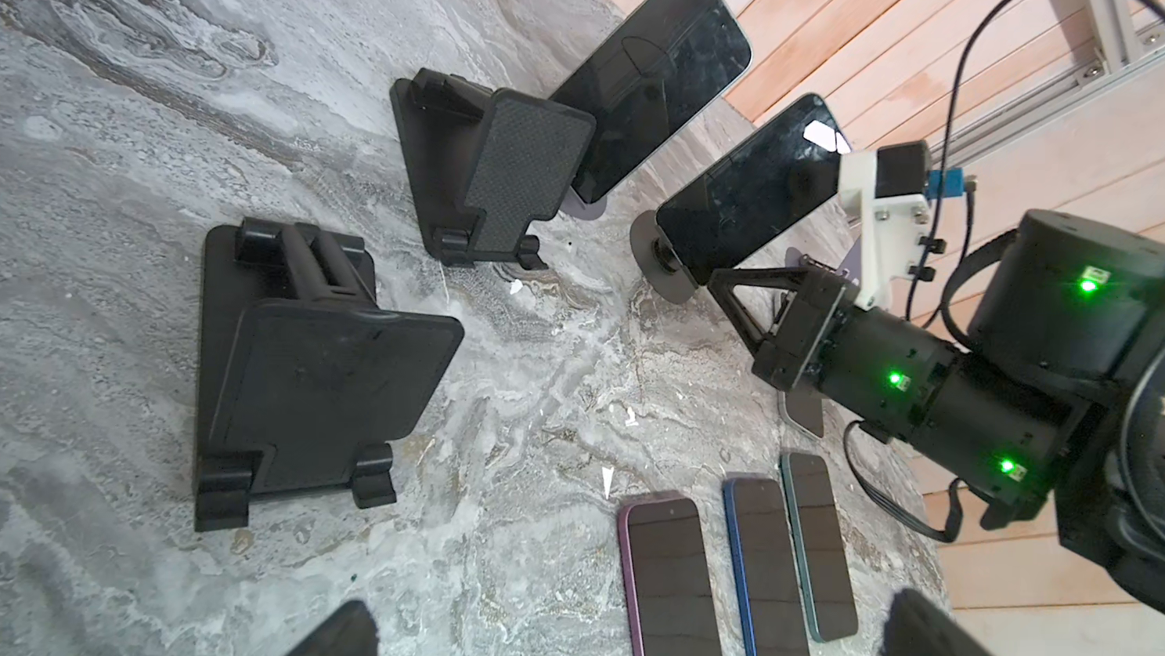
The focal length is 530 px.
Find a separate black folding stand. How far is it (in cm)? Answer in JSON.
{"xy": [323, 371], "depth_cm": 17.8}
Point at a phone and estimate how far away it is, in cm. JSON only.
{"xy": [668, 587], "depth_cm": 34.0}
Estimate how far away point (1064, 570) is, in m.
0.627
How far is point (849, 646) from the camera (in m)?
0.465
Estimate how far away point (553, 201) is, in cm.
32.2
